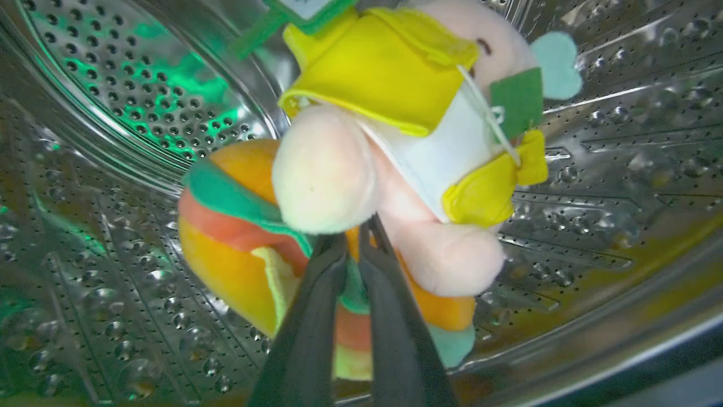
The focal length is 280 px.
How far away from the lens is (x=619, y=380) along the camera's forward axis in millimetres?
96

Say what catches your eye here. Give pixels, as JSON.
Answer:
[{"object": "perforated steel drum", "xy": [113, 141]}, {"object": "plush toy", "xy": [395, 141]}, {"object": "green tag", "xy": [517, 102]}]

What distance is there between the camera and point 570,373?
0.352 feet

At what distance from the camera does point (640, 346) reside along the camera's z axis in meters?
0.097

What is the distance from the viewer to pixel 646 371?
9.2 centimetres

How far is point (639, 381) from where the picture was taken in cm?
9.2
